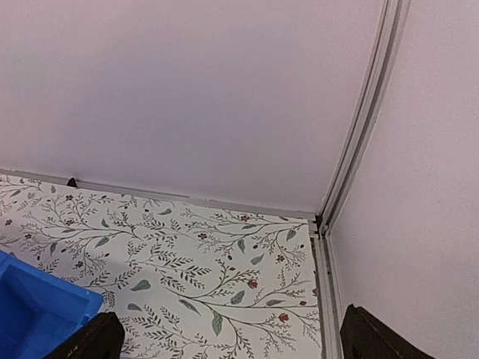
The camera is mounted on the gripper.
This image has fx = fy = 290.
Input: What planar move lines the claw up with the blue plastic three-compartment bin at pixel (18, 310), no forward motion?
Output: Left 28.7 cm, down 19.7 cm.
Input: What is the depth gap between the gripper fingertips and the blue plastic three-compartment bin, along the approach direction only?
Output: 13.0 cm.
